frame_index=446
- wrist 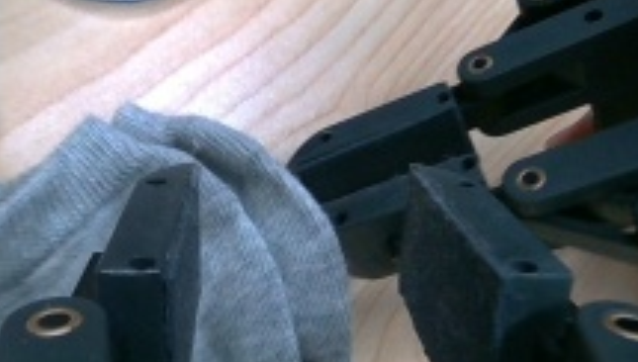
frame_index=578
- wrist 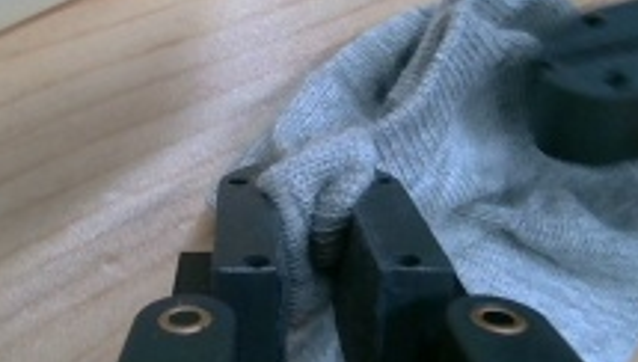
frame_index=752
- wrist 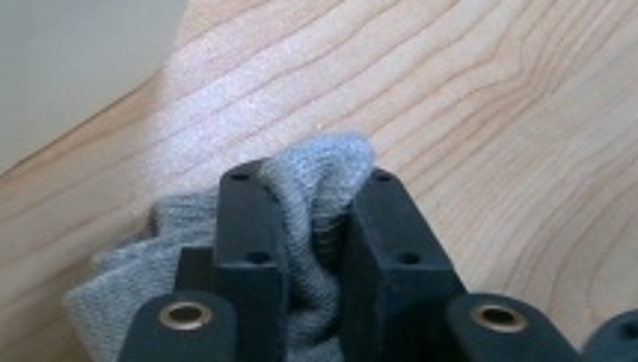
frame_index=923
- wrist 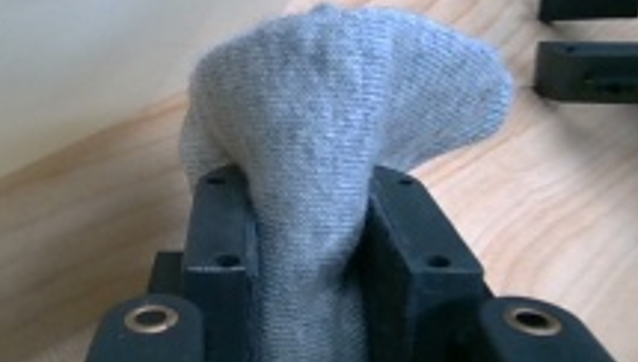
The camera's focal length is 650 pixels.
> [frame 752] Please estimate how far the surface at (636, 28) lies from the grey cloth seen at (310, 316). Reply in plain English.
It's about 180 mm.
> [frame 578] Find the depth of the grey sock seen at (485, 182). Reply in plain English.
109 mm.
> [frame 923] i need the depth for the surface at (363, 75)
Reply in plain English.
89 mm, roughly.
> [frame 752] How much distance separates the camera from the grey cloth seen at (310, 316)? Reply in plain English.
That's 97 mm.
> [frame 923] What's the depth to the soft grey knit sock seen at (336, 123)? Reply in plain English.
The depth is 89 mm.
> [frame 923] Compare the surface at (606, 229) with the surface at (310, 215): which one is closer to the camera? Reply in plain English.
The surface at (310, 215) sits closer.
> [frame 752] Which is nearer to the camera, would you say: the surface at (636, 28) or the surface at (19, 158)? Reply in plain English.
It looks like the surface at (19, 158) is nearer.
